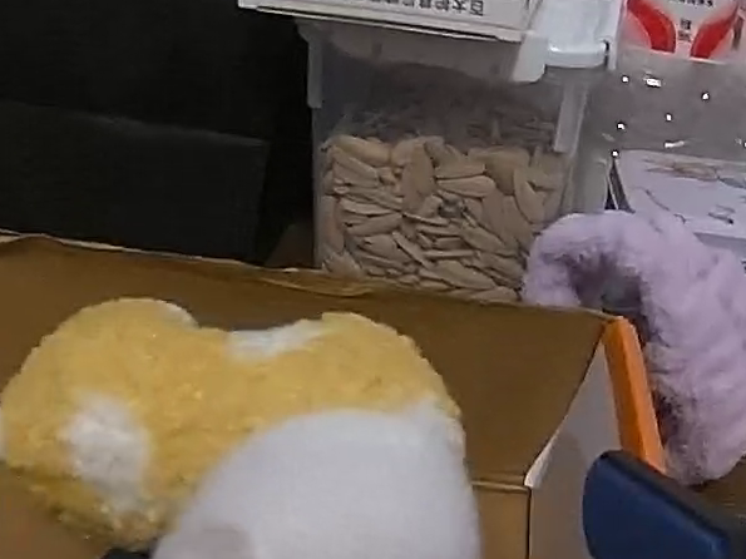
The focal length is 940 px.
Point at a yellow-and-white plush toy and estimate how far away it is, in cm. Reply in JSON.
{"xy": [132, 397], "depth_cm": 19.2}
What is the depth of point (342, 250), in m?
0.38
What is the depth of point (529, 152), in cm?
34.5
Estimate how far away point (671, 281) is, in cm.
26.4
